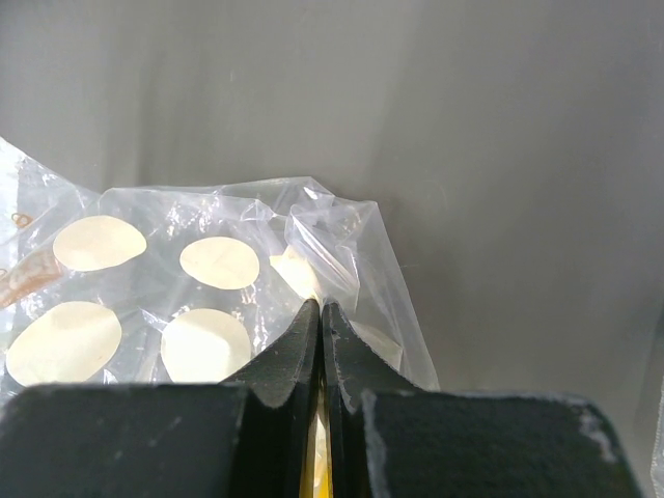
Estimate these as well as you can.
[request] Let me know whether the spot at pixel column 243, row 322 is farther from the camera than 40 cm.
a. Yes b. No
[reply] b
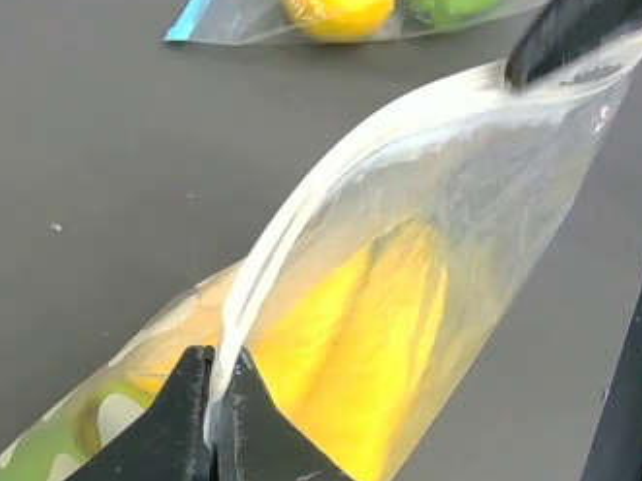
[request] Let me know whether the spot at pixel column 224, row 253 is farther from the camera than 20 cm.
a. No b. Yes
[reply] b
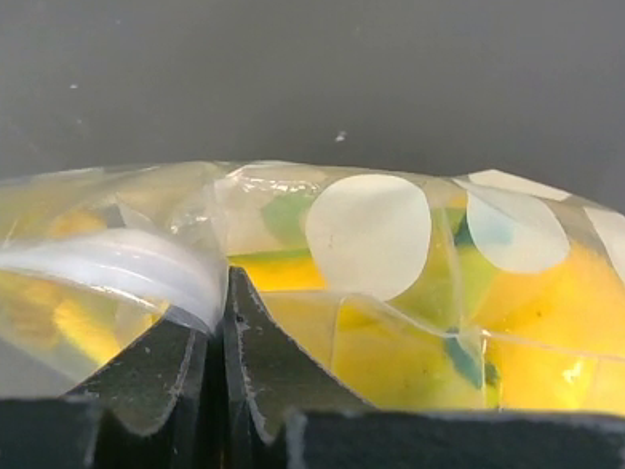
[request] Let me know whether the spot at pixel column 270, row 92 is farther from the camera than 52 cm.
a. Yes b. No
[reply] b
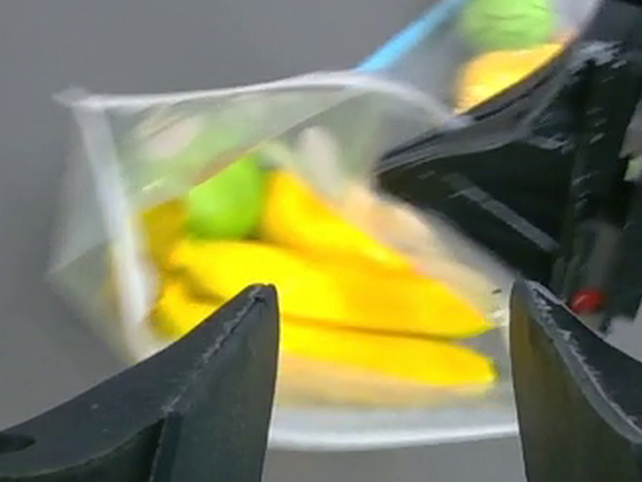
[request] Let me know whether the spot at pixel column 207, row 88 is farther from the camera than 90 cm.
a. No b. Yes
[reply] a
